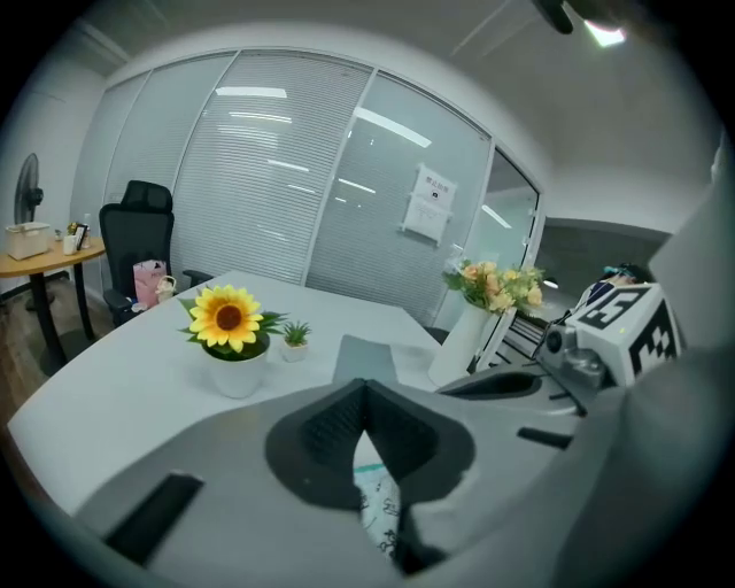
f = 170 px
1. More than 30 cm between the camera and the point at (219, 348)?
no
2. More than 20 cm between the camera and the point at (454, 364)?
yes
3. More than 49 cm between the camera and the point at (404, 134)?
yes
